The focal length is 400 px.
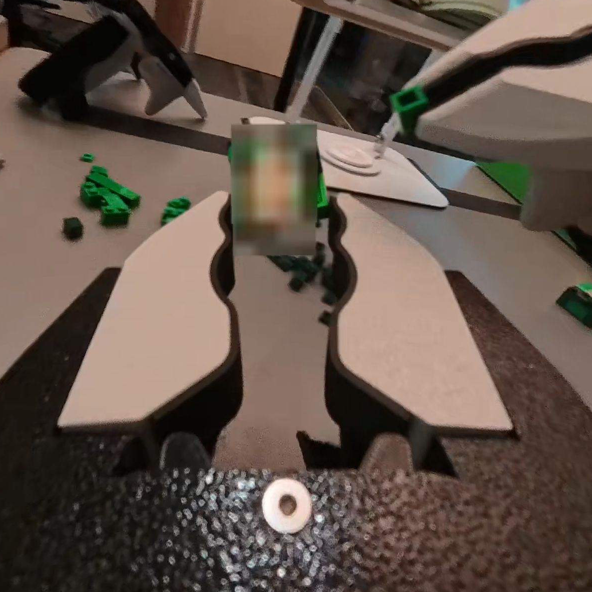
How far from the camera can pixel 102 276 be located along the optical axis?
0.091m

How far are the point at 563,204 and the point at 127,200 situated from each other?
247mm

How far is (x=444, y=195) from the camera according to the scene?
0.491m

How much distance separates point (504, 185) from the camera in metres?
0.585

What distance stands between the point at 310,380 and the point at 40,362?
157 mm

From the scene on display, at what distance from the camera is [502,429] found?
68mm

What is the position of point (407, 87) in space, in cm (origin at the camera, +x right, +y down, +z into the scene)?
(3.2, -6.0, 10.6)

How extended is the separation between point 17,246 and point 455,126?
0.226m

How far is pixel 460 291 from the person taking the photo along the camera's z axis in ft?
0.296

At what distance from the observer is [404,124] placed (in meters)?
0.104

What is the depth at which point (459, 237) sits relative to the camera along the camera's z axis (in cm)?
40.8

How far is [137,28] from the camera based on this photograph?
32.1 cm

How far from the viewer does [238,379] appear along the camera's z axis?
0.255 feet

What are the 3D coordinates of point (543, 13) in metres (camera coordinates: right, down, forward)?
(0.070, -0.080, 0.103)

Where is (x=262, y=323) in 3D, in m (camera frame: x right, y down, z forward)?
(-0.019, 0.012, 0.234)
